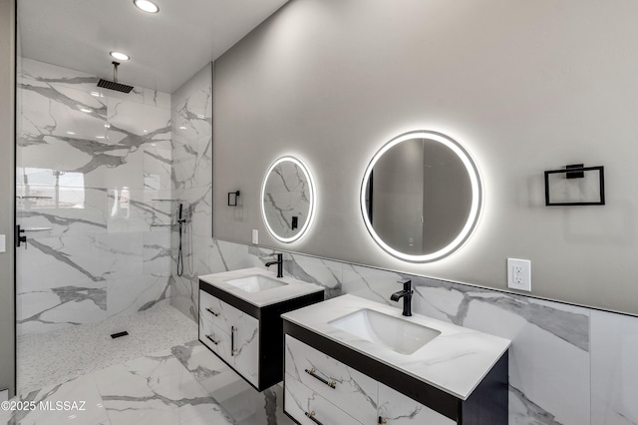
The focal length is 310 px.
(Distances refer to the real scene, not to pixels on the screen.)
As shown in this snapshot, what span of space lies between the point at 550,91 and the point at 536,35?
0.23 metres

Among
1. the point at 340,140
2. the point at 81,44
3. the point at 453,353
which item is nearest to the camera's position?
the point at 453,353

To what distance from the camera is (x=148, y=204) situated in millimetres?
3922

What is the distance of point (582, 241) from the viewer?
1114 millimetres

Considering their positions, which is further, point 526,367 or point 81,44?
point 81,44

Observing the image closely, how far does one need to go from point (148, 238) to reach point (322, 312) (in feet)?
10.7

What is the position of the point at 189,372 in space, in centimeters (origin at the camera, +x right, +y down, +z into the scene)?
(-105, 130, 252)

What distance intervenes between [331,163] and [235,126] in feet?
4.30

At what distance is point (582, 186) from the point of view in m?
1.11

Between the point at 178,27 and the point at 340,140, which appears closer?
the point at 340,140

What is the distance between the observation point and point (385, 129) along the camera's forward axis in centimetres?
171

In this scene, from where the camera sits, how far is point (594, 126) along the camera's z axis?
3.57 feet

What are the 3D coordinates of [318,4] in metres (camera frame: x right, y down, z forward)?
(0.00, -1.40, 2.09)

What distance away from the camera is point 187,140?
372 cm

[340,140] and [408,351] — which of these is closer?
[408,351]

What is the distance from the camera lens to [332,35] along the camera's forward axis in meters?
2.00

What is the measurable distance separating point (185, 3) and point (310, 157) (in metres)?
1.50

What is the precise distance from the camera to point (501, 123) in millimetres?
1296

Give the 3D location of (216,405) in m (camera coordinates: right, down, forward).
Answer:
(-0.70, 1.32, 2.12)

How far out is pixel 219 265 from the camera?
10.2 ft

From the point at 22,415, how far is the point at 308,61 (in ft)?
9.80

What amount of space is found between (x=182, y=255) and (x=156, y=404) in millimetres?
1993

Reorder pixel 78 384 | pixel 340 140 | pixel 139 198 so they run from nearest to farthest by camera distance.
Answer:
pixel 340 140
pixel 78 384
pixel 139 198
